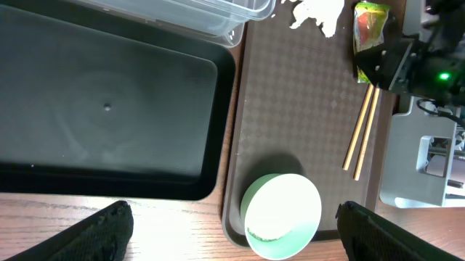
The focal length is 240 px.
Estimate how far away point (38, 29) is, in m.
0.244
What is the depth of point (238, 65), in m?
0.325
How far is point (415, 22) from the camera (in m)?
0.420
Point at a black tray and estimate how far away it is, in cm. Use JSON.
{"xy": [117, 86], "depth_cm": 27.3}
